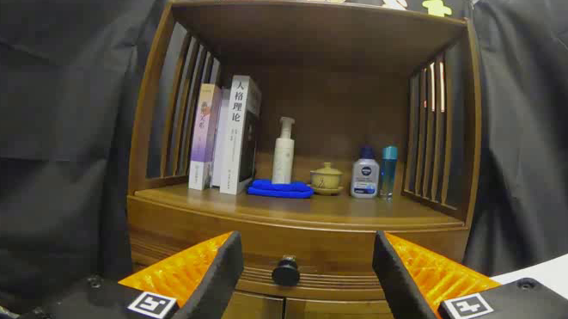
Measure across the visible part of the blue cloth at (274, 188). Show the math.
True size ≈ 13.7 cm
Edge pixels: (247, 187), (313, 191)
Size in pixels = √((313 − 247)² + (191 − 187)²) = 66 px
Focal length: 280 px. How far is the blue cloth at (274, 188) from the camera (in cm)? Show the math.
Depth = focal length × true size ÷ size in pixels = 280 × 13.7 ÷ 66 = 58.1 cm
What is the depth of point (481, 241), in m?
0.983
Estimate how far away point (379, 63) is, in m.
0.677
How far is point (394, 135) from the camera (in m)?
0.752
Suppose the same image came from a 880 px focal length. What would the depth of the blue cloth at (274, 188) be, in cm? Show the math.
Depth = focal length × true size ÷ size in pixels = 880 × 13.7 ÷ 66 = 182.7 cm
